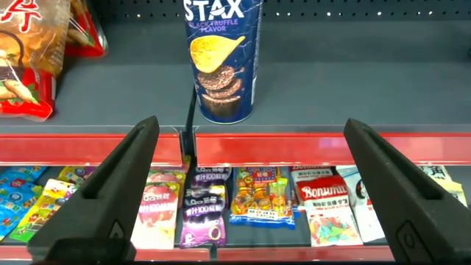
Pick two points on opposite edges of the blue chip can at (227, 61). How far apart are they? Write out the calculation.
Physical span ~ 6.4 cm
Opposite edges: (191, 61), (257, 61)
Span in pixels = 257 - 191 = 66 px
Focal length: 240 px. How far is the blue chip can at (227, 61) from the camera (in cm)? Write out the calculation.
Distance from the camera = focal length * physical span / span in pixels = 240 * 6.4 / 66 = 23.3 cm
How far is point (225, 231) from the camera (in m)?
0.602
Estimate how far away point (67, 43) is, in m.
0.378
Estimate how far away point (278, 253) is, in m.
0.588
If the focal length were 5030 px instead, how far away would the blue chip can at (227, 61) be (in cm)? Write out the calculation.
Distance from the camera = focal length * physical span / span in pixels = 5030 * 6.4 / 66 = 487.8 cm
